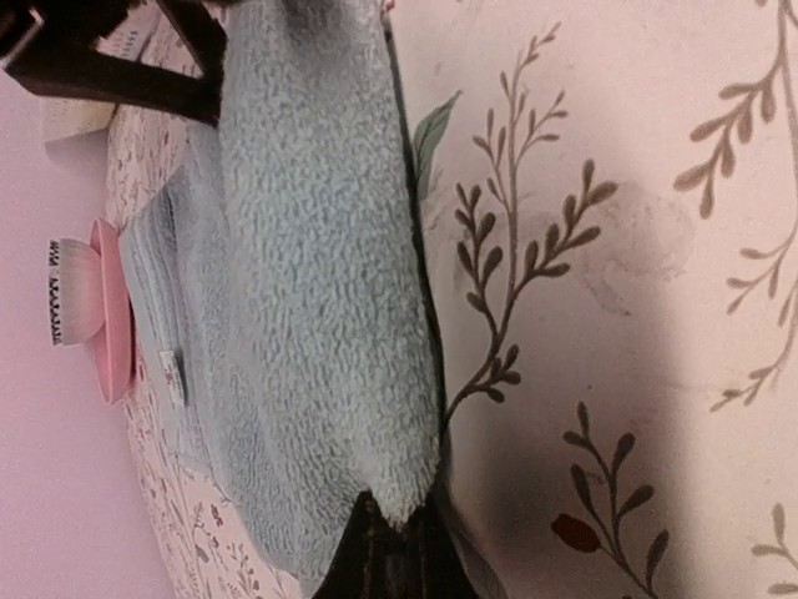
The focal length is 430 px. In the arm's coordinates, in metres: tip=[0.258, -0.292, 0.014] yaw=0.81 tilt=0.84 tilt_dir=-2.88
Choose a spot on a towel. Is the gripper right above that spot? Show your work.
Towel: at (314, 387)
Spot straight below the gripper: (426, 492)
Offset right in the image ≈ -0.013 m
Offset up in the image ≈ 0.031 m
Image right, in the arm's axes = (cos(yaw), sin(yaw)) = (cos(0.81), sin(0.81)) = (0.689, 0.724)
Image up, in the arm's axes = (-sin(yaw), cos(yaw)) = (-0.724, 0.689)
Move = offset right · image right + offset up · image up = -0.013 · (0.689, 0.724) + 0.031 · (-0.724, 0.689) = (-0.031, 0.012) m
Goal = tip + move = (0.258, -0.292) + (-0.031, 0.012) = (0.227, -0.280) m
Length of the move = √((-0.031)² + 0.012²) = 0.033 m
Lined up (within 0.02 m)? 0.033 ≥ 0.02, so no
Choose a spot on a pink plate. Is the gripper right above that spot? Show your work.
Pink plate: at (112, 343)
Spot straight below the gripper: (426, 492)
Offset right in the image ≈ -0.328 m
Offset up in the image ≈ -0.002 m
Image right, in the arm's axes = (cos(yaw), sin(yaw)) = (cos(0.81), sin(0.81)) = (0.689, 0.724)
Image up, in the arm's axes = (-sin(yaw), cos(yaw)) = (-0.724, 0.689)
Move = offset right · image right + offset up · image up = -0.328 · (0.689, 0.724) + (-0.002) · (-0.724, 0.689) = (-0.225, -0.239) m
Goal = tip + move = (0.258, -0.292) + (-0.225, -0.239) = (0.033, -0.531) m
Length of the move = √((-0.225)² + (-0.239)²) = 0.328 m
Lined up (within 0.02 m)? 0.328 ≥ 0.02, so no
